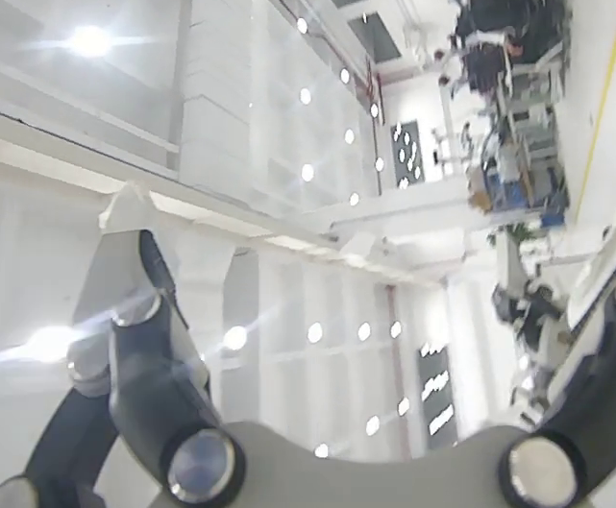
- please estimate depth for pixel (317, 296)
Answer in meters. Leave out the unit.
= 6.05
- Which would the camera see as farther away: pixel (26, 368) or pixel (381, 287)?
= pixel (381, 287)
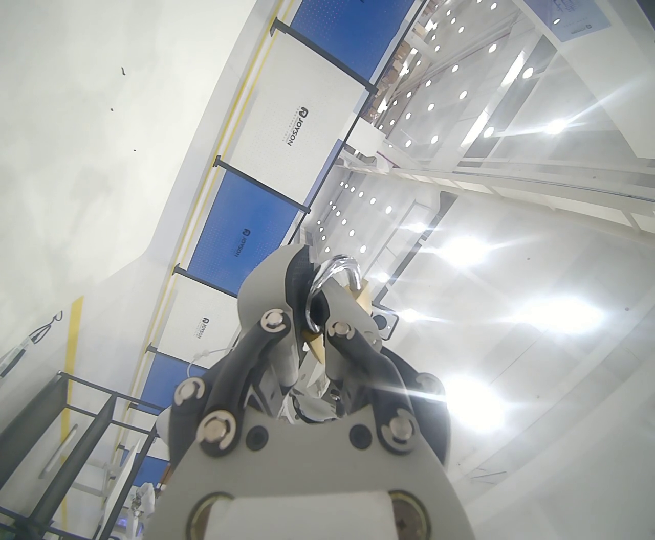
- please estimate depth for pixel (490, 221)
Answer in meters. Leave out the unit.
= 4.49
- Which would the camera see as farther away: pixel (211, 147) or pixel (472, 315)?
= pixel (472, 315)
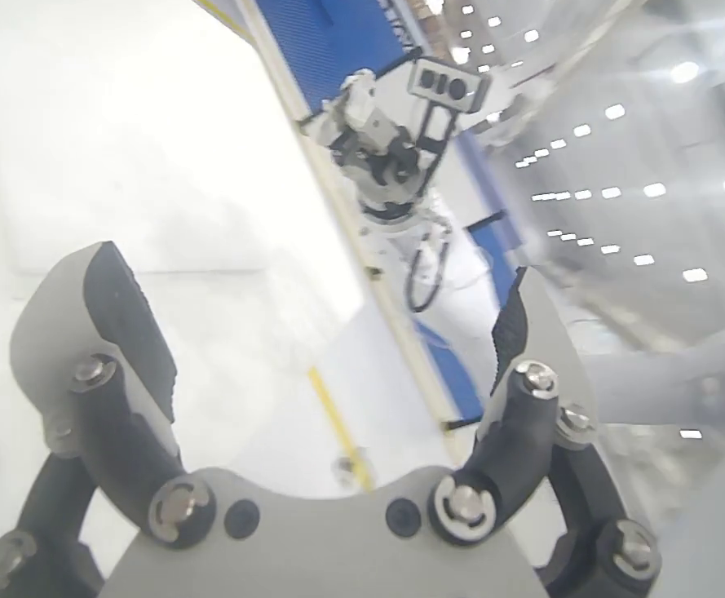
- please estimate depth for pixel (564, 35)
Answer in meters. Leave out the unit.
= 4.88
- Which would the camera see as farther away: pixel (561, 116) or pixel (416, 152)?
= pixel (561, 116)
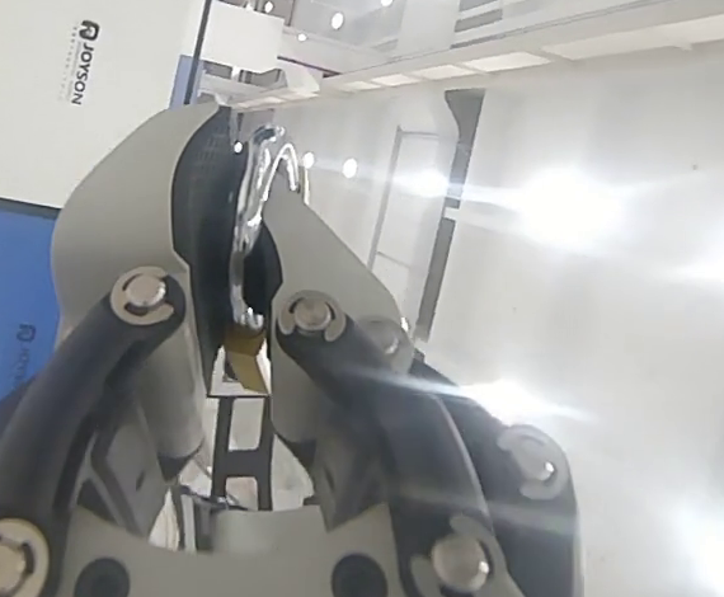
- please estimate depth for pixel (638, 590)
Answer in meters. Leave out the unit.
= 4.78
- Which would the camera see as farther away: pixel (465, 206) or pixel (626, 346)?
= pixel (465, 206)
